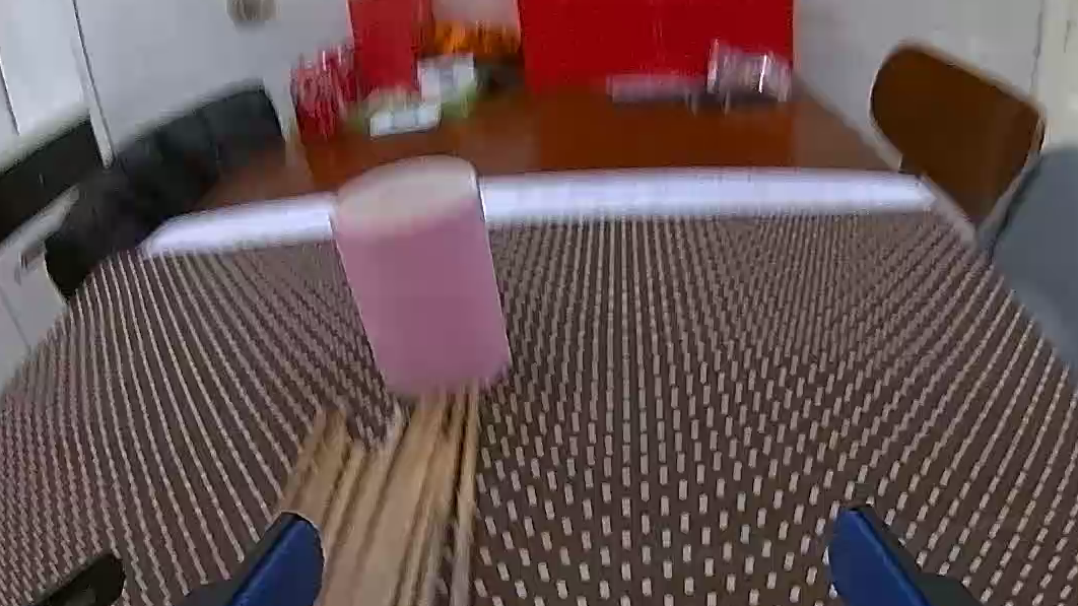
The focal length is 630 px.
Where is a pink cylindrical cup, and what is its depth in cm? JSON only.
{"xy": [407, 226], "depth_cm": 28.9}
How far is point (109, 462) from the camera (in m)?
0.32
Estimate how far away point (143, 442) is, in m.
0.33
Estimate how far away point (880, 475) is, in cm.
27.2
